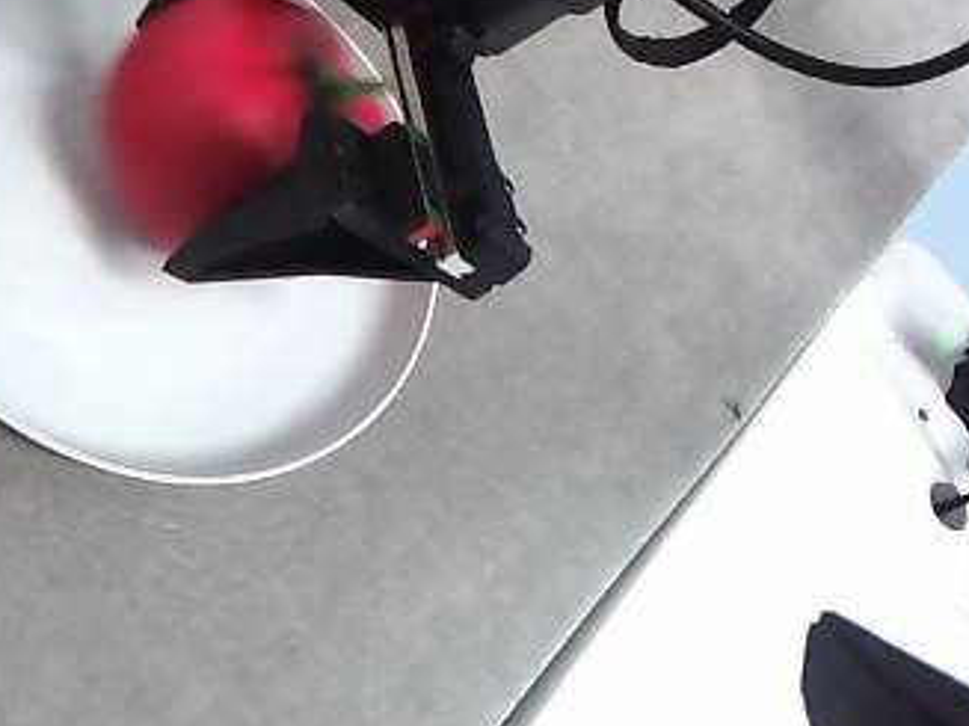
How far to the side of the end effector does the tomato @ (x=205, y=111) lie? 28 mm to the left
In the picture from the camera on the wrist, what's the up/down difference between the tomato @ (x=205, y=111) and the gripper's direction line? 4 mm up
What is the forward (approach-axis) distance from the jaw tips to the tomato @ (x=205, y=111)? approx. 238 mm
